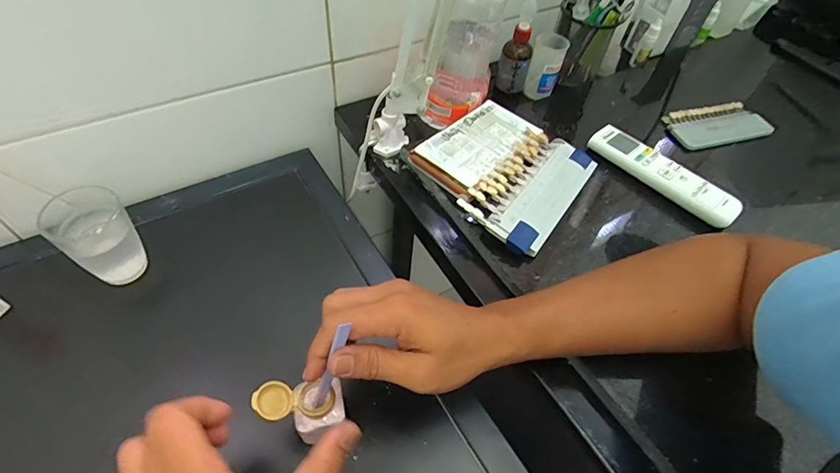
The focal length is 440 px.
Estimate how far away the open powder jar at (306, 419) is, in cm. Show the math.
Edge pixels: (251, 407), (345, 407)
True size ≈ 7.6 cm
Size in the image = 345 - 251 = 94 px
Distance from the camera = focal length * true size / size in the image = 440 * 7.6 / 94 = 35.6 cm
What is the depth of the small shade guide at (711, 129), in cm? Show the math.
Edge pixels: (661, 119), (774, 128)
True size ≈ 15.7 cm
Size in the image = sqrt((774 - 661)^2 + (128 - 119)^2) = 113 px
Distance from the camera = focal length * true size / size in the image = 440 * 15.7 / 113 = 61.1 cm
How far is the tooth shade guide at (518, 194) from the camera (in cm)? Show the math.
Edge pixels: (564, 141), (493, 235)
True size ≈ 13.1 cm
Size in the image = sqrt((564 - 493)^2 + (235 - 141)^2) = 118 px
Distance from the camera = focal length * true size / size in the image = 440 * 13.1 / 118 = 48.8 cm
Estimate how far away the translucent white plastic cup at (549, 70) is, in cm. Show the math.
Edge pixels: (556, 33), (531, 100)
True size ≈ 10.3 cm
Size in the image = sqrt((556 - 531)^2 + (100 - 33)^2) = 72 px
Distance from the camera = focal length * true size / size in the image = 440 * 10.3 / 72 = 62.9 cm
